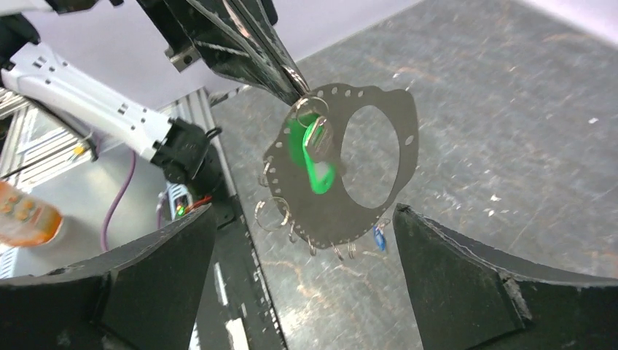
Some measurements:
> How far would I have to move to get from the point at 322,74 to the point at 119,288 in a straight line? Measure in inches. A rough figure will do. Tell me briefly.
That's roughly 27 inches.
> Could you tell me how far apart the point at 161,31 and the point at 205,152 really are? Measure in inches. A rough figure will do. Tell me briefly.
Just about 13 inches.
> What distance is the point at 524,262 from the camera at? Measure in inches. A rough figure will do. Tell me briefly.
Looks like 3 inches.
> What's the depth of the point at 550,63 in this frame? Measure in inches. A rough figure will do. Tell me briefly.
Around 22 inches.
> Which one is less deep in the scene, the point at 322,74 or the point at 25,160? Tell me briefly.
the point at 322,74
